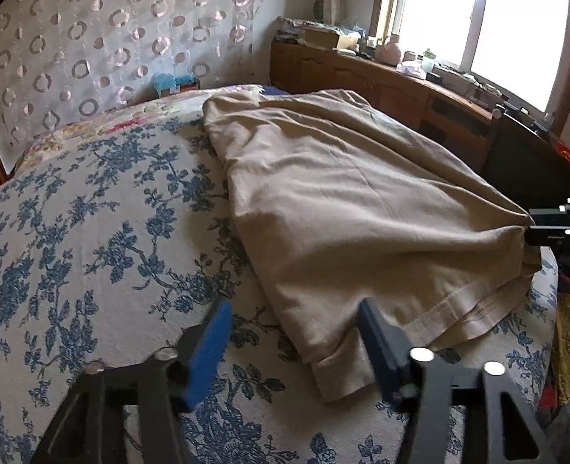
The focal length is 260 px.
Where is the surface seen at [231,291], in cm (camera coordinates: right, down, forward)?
(-3.1, 3.4, 14.8)

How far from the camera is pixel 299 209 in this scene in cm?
15.8

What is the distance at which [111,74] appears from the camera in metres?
1.303

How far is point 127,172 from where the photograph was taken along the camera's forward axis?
0.742 feet

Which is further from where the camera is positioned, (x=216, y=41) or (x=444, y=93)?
(x=216, y=41)

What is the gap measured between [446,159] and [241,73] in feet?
6.954

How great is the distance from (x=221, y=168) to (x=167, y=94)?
5.634 ft

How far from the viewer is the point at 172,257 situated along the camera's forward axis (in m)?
0.160

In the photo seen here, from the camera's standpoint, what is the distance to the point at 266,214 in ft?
0.514

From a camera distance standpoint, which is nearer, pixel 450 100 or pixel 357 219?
pixel 357 219

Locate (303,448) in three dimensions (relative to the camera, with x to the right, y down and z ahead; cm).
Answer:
(0.8, 9.8, 8.9)

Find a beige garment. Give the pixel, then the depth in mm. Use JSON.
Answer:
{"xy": [342, 191], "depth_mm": 177}

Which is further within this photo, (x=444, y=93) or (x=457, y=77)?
(x=457, y=77)

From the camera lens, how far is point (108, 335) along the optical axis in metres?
0.115

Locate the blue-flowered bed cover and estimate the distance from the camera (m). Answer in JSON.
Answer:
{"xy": [87, 251], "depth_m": 0.154}

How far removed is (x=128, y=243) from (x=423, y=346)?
19.9cm

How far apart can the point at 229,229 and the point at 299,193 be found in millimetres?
55

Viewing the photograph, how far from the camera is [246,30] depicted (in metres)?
1.618

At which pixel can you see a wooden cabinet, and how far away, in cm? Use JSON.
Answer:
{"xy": [385, 80], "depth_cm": 121.5}

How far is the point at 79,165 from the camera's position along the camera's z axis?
234 millimetres
